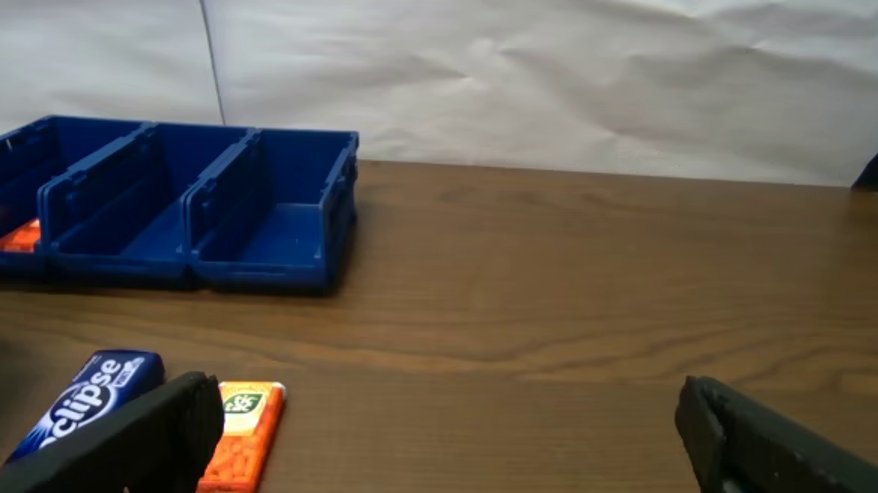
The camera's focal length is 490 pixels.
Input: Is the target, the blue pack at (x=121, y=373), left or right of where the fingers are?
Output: left
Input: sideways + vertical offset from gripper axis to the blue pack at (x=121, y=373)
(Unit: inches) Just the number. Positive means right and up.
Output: -7.4, -5.0
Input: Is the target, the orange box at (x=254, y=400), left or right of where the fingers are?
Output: left
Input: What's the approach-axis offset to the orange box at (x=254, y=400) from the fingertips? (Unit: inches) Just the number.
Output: 4.7
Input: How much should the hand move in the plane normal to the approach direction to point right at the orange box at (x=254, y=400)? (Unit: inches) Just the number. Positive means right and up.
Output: -4.5, -5.5
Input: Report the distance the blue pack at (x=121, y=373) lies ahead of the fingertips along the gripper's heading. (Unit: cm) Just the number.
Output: 12.5
